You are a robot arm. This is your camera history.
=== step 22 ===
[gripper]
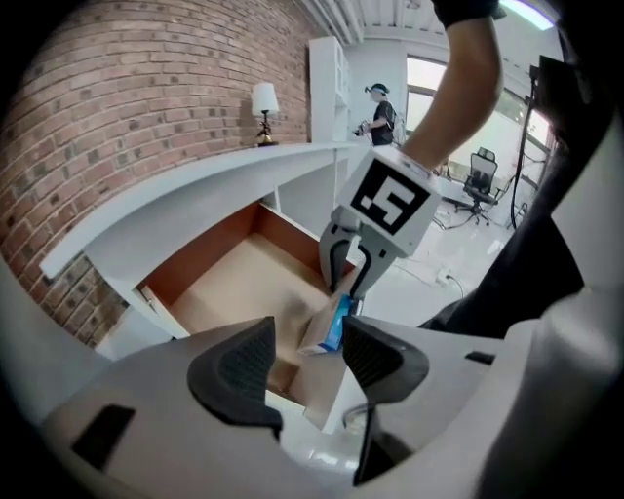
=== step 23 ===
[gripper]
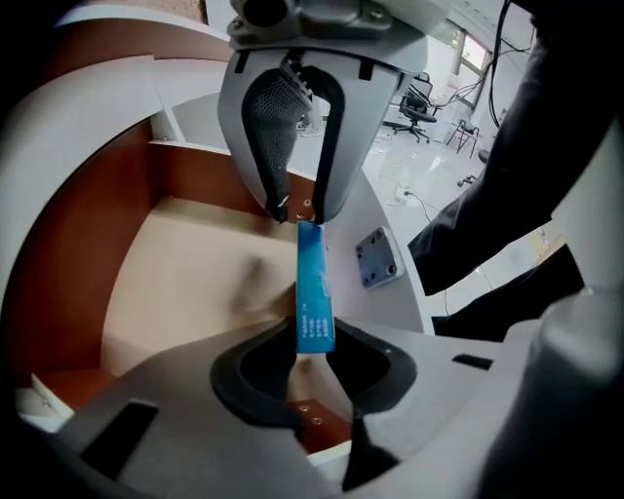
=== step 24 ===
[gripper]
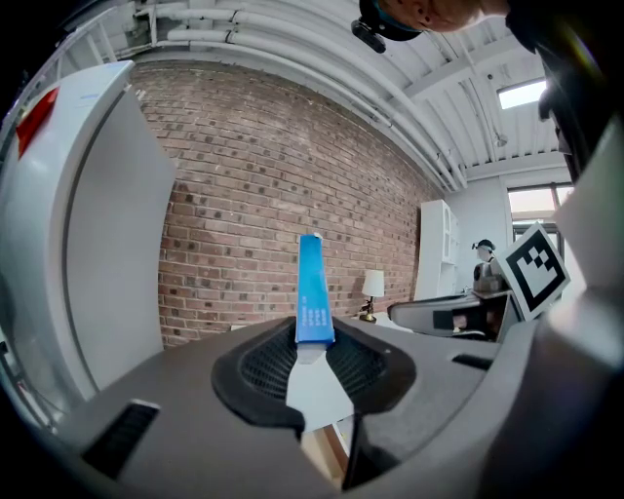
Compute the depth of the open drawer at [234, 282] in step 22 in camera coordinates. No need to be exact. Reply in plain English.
The depth is 0.27 m.

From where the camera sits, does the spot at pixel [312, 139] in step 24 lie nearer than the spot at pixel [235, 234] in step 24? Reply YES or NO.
NO

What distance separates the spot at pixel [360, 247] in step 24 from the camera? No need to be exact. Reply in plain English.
It's 1.04 m away.

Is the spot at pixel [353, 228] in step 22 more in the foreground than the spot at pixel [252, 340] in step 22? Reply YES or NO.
NO

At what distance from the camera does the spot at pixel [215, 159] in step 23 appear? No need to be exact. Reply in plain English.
The spot at pixel [215, 159] in step 23 sits about 0.14 m away.

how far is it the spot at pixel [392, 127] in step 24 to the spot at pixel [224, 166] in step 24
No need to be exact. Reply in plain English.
About 1.47 m apart.

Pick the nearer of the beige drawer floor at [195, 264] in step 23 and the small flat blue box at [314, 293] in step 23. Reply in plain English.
The small flat blue box is nearer.

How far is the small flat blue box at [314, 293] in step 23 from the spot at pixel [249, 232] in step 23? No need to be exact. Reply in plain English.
The distance is about 0.13 m.

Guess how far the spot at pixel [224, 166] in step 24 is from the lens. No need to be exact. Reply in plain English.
0.63 m from the camera.

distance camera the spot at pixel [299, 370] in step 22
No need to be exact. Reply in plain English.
0.21 m.

